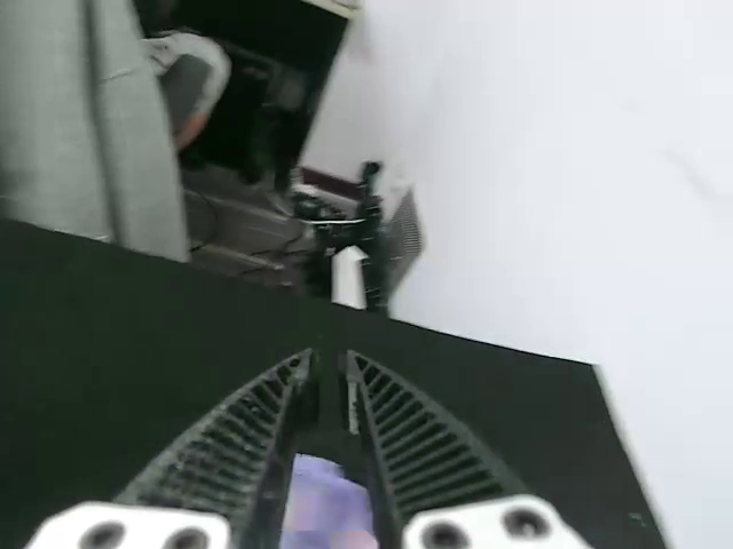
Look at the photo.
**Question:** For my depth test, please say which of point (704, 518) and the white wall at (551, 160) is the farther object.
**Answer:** The white wall at (551, 160) is more distant.

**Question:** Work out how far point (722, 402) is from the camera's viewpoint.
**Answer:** 49.8 centimeters.

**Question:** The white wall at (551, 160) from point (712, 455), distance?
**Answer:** The distance is about 48.0 centimeters.

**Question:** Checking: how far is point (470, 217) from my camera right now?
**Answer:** The camera is 102.3 centimeters from point (470, 217).

